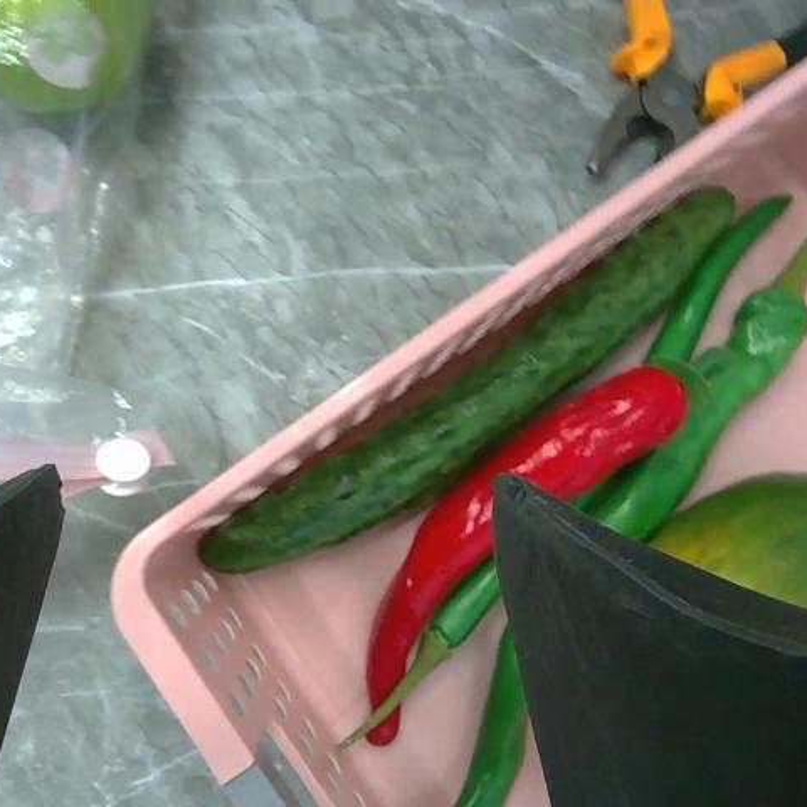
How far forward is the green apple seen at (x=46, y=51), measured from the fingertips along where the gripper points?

0.161 m

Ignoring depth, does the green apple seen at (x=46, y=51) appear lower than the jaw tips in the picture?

no

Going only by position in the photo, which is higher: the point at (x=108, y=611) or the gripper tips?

the gripper tips

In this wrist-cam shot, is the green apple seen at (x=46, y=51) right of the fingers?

no

